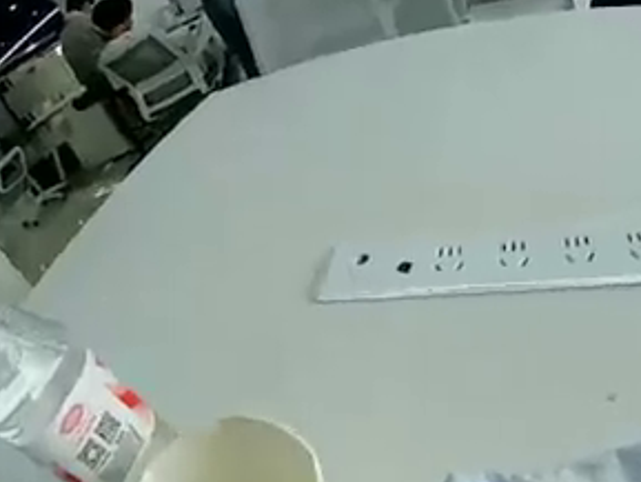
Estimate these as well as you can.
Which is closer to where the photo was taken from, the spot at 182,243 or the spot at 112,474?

The spot at 112,474, it seems.

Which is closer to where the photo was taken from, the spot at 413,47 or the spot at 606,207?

The spot at 606,207, it seems.

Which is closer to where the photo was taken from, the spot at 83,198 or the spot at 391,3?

The spot at 391,3, it seems.

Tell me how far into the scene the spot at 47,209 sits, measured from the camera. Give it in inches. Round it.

Its depth is about 155 inches.

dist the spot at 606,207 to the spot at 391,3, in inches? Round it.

Looks like 32 inches.

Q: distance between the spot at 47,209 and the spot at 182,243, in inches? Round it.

Just about 167 inches.

